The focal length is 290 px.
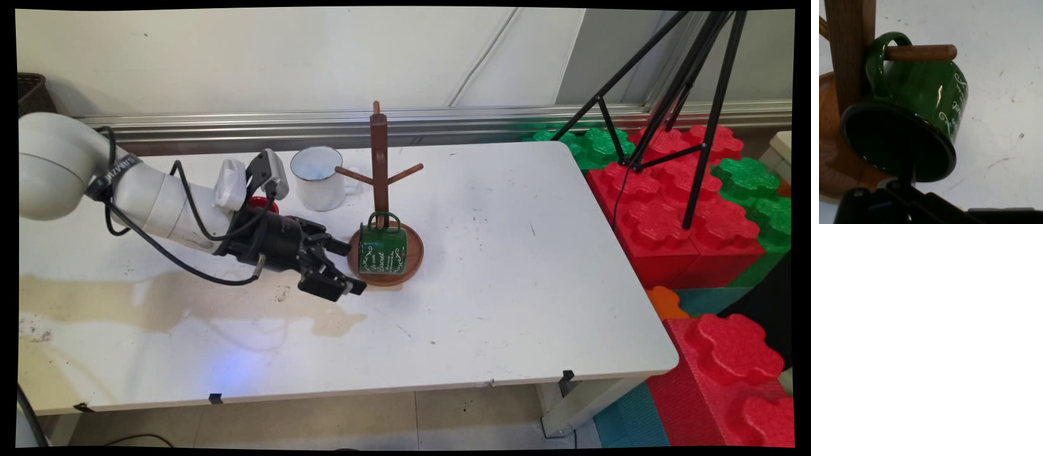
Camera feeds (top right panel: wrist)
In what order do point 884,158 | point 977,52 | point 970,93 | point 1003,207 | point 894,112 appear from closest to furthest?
point 894,112
point 884,158
point 1003,207
point 970,93
point 977,52

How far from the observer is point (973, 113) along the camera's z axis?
1.195ft

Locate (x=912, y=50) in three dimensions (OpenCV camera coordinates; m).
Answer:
(-0.012, -0.040, 0.186)

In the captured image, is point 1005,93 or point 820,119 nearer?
point 820,119

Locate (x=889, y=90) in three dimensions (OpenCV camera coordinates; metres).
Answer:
(-0.028, -0.014, 0.193)

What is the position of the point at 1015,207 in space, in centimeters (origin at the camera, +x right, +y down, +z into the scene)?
(8.9, 10.0, 30.9)

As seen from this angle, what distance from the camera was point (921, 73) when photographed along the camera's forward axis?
0.210m

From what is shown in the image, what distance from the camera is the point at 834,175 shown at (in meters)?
0.290

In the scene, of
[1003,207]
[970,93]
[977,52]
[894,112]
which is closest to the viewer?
[894,112]

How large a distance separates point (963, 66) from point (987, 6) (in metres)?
0.142

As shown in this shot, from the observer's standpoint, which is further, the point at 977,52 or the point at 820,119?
the point at 977,52

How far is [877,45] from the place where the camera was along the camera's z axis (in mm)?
195

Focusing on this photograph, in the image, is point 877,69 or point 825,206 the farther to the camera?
point 825,206

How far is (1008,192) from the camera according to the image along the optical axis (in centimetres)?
31.8

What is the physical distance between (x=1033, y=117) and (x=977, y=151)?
0.096 meters

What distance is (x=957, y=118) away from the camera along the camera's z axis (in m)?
0.221

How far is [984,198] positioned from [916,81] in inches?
6.59

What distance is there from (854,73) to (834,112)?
12.5 centimetres

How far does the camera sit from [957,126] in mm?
221

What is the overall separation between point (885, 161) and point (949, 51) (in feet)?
0.401

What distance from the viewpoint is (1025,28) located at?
1.536ft

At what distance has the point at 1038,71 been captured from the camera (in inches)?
16.66

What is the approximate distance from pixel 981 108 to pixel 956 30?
0.455ft
